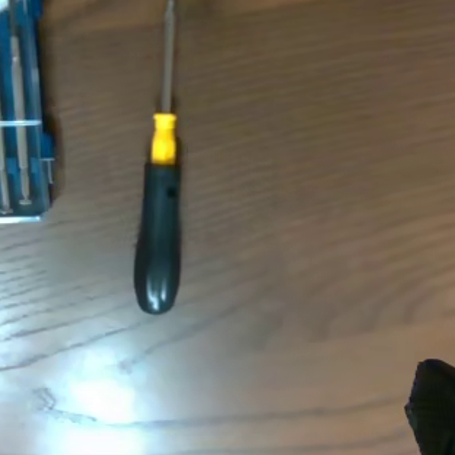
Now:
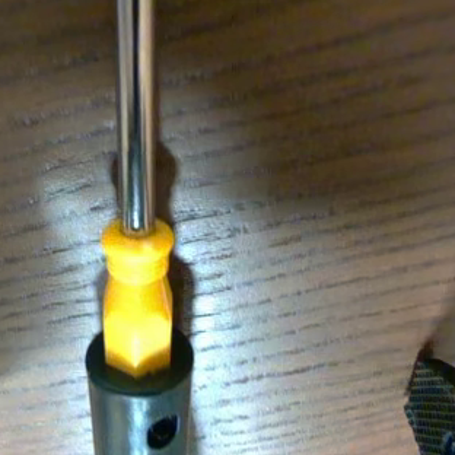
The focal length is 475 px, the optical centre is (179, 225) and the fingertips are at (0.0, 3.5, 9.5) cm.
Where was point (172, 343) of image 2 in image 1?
[176, 153]
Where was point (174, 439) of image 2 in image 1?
[175, 196]
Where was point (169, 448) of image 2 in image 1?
[174, 199]
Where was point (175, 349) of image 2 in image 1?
[177, 156]
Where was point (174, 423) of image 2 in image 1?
[175, 189]
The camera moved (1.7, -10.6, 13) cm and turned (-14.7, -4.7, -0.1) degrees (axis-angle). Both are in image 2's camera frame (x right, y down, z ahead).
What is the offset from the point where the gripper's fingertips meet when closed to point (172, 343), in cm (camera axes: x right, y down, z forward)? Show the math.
Same point in image 1: (176, 153)
Lens distortion: small
With the camera's turn undone = (176, 153) rotated by (14.7, 4.7, 0.1) degrees = (217, 20)
Shift in y = 20 - 343 = -323 px
Pixels from centre = 20 - 225 = -205 px
Depth = (focal length * move down - pixels from centre * move ahead) / shift = (475 * (-10.6) - (-205) * 13) / (-323) = (-5035 - (-2665)) / (-323) = -2370 / (-323) = 7.3 cm
Right of the camera = (x - centre x) * depth / focal length = (172 - 179) * 7.3 / 475 = -0.1 cm
Down from the camera = (y - centre y) * depth / focal length = (343 - 225) * 7.3 / 475 = 1.8 cm
Offset = (right, down, depth) - fingertips = (-0.1, 1.8, 7.3) - (0.0, 3.5, 9.5) = (-0.1, -1.7, -2.2) cm
Is that point where the fingertips would close? no
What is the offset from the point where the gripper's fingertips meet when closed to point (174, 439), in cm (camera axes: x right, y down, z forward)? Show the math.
Same point in image 1: (175, 196)
Lens distortion: small
With the camera's turn undone = (175, 196) rotated by (14.7, 4.7, 0.1) degrees = (215, 69)
Shift in y = 69 - 439 = -370 px
Pixels from centre = 69 - 225 = -156 px
Depth = (focal length * move down - pixels from centre * move ahead) / shift = (475 * (-10.6) - (-156) * 13) / (-370) = (-5035 - (-2028)) / (-370) = -3007 / (-370) = 8.1 cm
Right of the camera = (x - centre x) * depth / focal length = (174 - 179) * 8.1 / 475 = -0.1 cm
Down from the camera = (y - centre y) * depth / focal length = (439 - 225) * 8.1 / 475 = 3.6 cm
Offset = (right, down, depth) - fingertips = (-0.1, 3.6, 8.1) - (0.0, 3.5, 9.5) = (-0.1, 0.1, -1.4) cm
Is that point where the fingertips would close? yes
